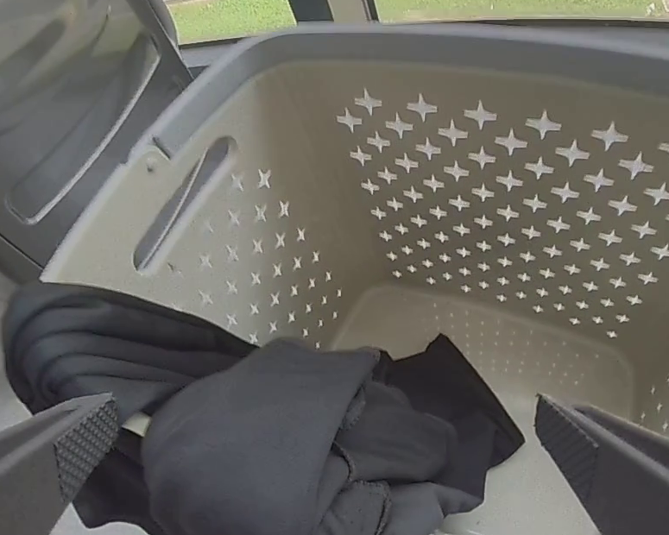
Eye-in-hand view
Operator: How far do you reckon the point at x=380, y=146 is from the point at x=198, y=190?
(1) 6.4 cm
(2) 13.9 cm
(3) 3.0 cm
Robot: (2)
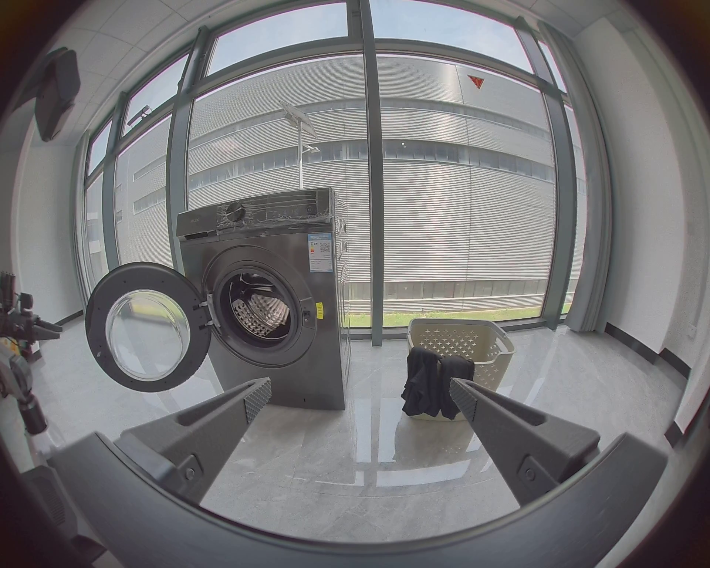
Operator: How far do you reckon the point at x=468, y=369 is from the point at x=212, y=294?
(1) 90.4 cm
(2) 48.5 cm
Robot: (1)
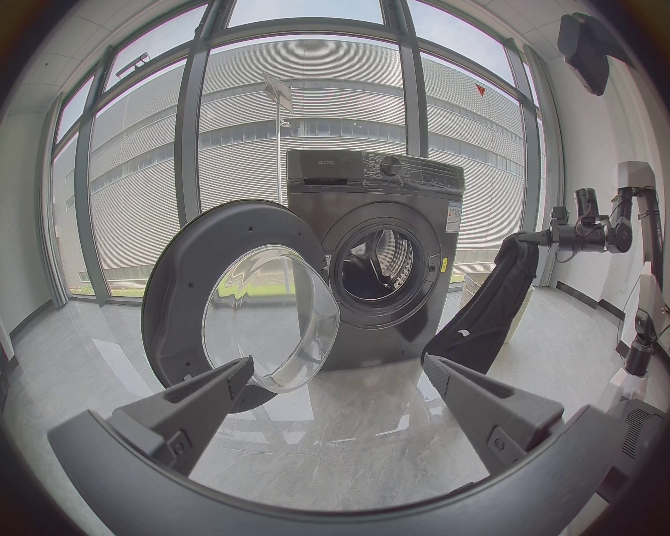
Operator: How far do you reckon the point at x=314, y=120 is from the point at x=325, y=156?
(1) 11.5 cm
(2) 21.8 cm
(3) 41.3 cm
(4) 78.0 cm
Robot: (4)
